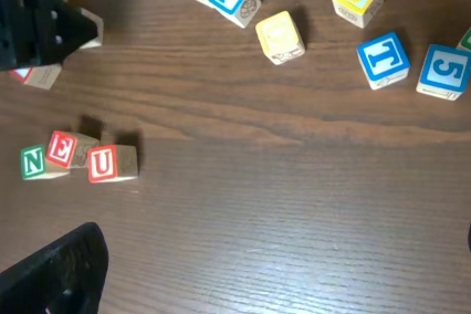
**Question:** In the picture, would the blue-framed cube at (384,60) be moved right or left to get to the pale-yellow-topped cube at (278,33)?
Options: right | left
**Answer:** left

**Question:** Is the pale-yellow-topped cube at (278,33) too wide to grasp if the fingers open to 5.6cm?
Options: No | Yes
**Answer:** No

